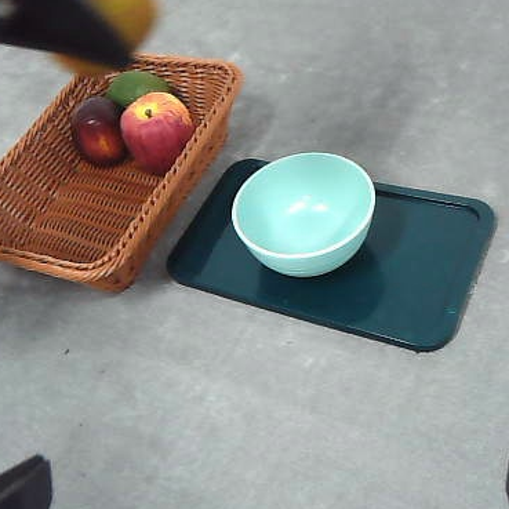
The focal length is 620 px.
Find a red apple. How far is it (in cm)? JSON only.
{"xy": [155, 123], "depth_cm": 59.0}
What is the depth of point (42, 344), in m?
0.556
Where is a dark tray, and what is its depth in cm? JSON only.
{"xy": [400, 293], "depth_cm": 51.6}
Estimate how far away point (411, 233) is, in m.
0.550
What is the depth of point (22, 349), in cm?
55.5
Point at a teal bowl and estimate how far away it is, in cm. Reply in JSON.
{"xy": [302, 210], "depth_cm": 56.3}
